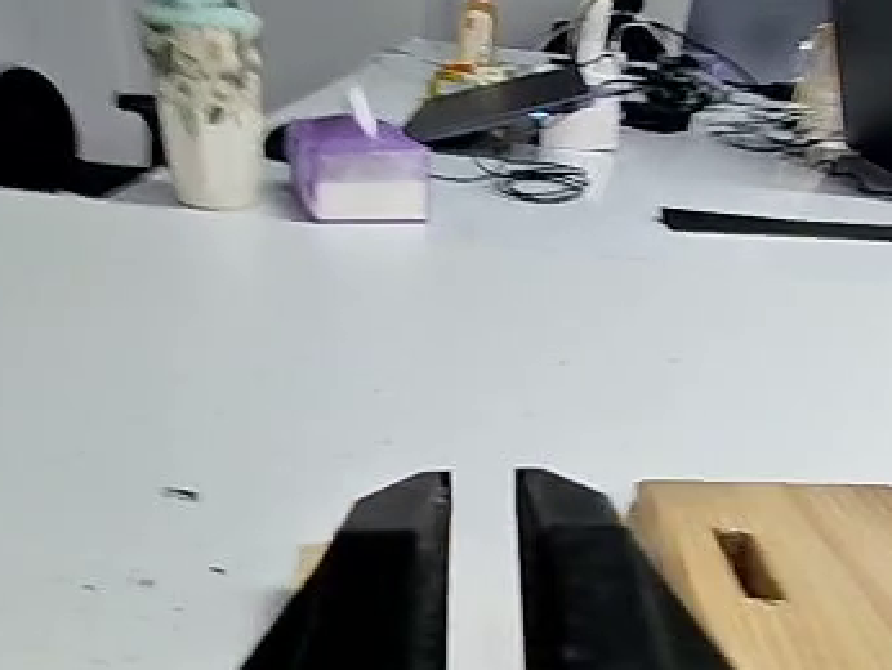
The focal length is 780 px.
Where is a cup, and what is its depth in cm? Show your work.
Location: (204, 29)
Endpoints: (158, 95), (261, 95)
Size in the image = 261 - 158 = 103 px
Physical size: about 7.4 cm
Depth = focal length * physical size / size in the image = 780 * 7.4 / 103 = 56.0 cm
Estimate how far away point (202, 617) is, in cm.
24.8
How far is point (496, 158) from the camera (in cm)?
88.9
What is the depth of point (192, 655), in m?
0.23
